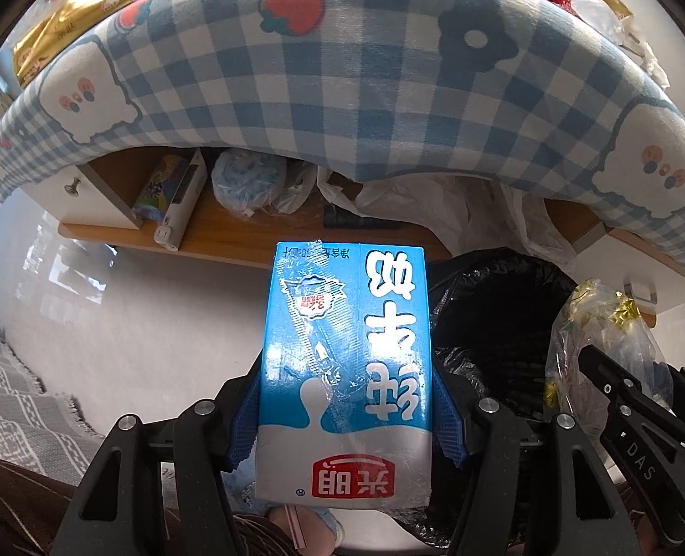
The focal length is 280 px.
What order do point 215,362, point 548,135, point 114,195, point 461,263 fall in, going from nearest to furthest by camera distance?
point 548,135
point 461,263
point 114,195
point 215,362

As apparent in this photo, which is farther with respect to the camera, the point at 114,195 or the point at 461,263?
the point at 114,195

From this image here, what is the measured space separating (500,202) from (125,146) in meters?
0.333

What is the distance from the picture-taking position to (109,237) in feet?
1.153

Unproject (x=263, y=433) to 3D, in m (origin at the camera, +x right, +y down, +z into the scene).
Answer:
(-0.028, 0.054, 0.085)

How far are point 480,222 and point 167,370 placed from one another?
22.25 inches

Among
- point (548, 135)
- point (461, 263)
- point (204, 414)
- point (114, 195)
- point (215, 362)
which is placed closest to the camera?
point (204, 414)

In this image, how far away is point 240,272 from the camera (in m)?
0.501

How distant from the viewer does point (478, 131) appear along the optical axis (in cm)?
10.2

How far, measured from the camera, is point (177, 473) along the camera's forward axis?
0.149ft

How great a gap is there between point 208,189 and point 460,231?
1.113ft

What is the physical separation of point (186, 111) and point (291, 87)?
0.062 m

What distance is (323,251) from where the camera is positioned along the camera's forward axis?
0.116 m

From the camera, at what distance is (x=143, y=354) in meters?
0.454

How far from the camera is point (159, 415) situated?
41.5cm

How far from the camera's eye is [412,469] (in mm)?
79

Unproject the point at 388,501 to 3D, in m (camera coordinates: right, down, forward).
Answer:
(0.016, 0.077, 0.074)

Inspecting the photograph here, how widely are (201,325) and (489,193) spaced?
1.649 feet

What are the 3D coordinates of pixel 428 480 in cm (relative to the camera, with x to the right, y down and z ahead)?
(3.0, 7.1, 7.7)

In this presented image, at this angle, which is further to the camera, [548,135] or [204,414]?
[548,135]

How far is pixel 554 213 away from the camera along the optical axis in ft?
0.778

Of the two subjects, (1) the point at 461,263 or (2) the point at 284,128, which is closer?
(2) the point at 284,128

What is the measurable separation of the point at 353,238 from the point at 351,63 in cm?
25.5
